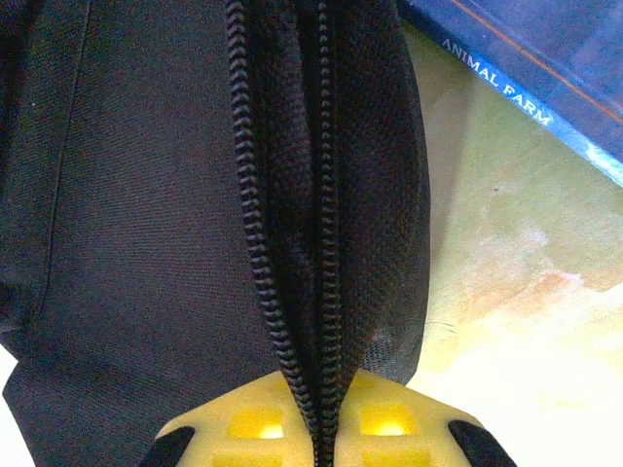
Q: does the spot at (x=564, y=298) sit closer to the lens than the spot at (x=321, y=253) does
Answer in JSON.
A: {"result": false}
Q: Range to the spot at (x=245, y=338)? (in inches) Answer in JSON.
A: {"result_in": 6}
Q: Tell me if the spot at (x=530, y=418) is farther away than the spot at (x=152, y=209). Answer in JSON.
A: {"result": false}
Q: I want to know how far the spot at (x=454, y=293) is from the camera. (in inches) Answer in JSON.
A: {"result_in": 5}
Q: What is the depth value of the spot at (x=157, y=22)? (in inches) Answer in JSON.
A: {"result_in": 6}
Q: How far off is the spot at (x=321, y=253) from the spot at (x=564, y=298)? (in inches) Answer in JSON.
A: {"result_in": 3}
Q: How far is it from the spot at (x=245, y=338) over to the spot at (x=157, y=22)? (in inches) Answer in JSON.
A: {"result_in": 5}
